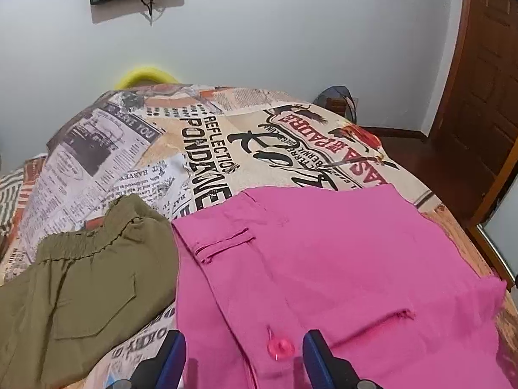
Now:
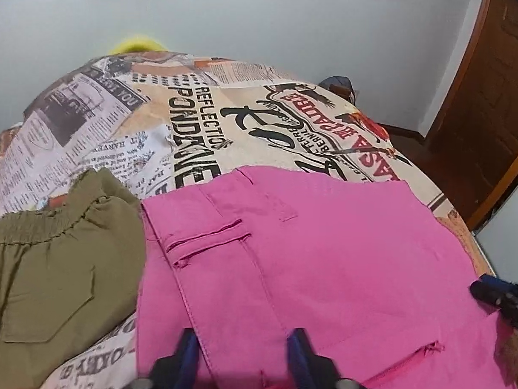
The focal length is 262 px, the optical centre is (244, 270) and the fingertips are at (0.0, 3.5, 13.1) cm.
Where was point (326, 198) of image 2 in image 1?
[319, 206]
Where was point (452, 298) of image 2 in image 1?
[432, 277]
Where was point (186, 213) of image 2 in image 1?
[208, 227]
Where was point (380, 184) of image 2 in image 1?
[368, 189]
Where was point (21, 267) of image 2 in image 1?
[67, 278]
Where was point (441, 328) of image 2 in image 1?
[414, 300]
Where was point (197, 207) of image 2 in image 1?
[216, 223]
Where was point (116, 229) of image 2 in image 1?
[150, 243]
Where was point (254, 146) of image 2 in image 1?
[257, 167]
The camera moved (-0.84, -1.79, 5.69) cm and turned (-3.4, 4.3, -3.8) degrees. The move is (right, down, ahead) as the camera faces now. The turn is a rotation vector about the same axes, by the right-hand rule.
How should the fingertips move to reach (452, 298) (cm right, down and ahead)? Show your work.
Match in image 1: (432, 277)
Lens distortion: too large to triangulate
Depth ≈ 16.4 cm
Right of the camera ≈ 17.2 cm
Down from the camera ≈ 2.4 cm
From the fingertips = (right, down, depth) - fingertips = (17.2, 2.4, 16.4) - (0.0, 3.5, 13.1) = (17.2, -1.1, 3.3) cm
Between the fingers? no
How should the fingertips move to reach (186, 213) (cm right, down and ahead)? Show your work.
Match in image 1: (208, 227)
Lens distortion: small
With the camera's turn undone = (208, 227) rotated by (3.4, -4.3, 3.8) degrees = (191, 207)
Shift in y = 207 - 213 = -6 px, too small to triangulate
Depth ≈ 16.1 cm
Right of the camera = (x - centre x) · depth / focal length = (186 - 244) · 16.1 / 262 = -3.6 cm
Down from the camera = (y - centre y) · depth / focal length = (213 - 270) · 16.1 / 262 = -3.5 cm
From the fingertips = (right, down, depth) - fingertips = (-3.6, -3.5, 16.1) - (0.0, 3.5, 13.1) = (-3.6, -7.0, 3.0) cm
Between the fingers? no
